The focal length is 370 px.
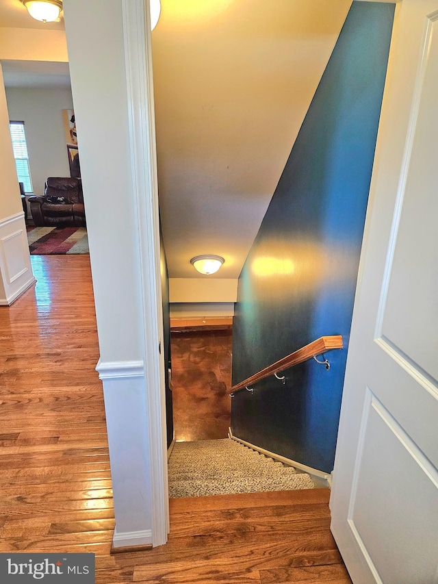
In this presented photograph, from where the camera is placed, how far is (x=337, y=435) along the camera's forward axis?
1660 mm

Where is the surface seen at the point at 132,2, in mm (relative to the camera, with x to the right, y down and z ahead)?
(-221, -740, 953)

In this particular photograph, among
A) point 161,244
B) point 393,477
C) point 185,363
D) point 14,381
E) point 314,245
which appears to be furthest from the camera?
point 185,363

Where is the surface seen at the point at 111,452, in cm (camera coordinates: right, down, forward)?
(-41, 61, 142)

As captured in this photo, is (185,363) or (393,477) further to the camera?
(185,363)

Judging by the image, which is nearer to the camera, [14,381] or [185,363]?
[14,381]

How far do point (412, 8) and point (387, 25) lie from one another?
33 centimetres

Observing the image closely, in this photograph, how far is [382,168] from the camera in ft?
3.80

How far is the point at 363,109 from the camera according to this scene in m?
1.44

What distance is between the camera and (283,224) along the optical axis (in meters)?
2.60

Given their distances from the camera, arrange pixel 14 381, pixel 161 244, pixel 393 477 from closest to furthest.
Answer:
1. pixel 393 477
2. pixel 14 381
3. pixel 161 244

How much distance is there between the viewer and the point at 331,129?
1745 millimetres

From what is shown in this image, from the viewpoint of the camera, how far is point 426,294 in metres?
0.93

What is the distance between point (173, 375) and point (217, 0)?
5.26m

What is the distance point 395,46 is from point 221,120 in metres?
1.19

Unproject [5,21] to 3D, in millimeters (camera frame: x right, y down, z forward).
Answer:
(-1853, -2350, 3238)

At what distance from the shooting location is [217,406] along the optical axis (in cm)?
544

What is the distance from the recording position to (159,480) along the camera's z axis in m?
1.46

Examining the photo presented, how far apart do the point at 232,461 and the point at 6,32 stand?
416 cm

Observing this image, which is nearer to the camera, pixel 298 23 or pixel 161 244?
pixel 298 23

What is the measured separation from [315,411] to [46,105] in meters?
7.97

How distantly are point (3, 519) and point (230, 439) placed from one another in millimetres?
2984

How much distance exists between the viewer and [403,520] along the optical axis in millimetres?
1046
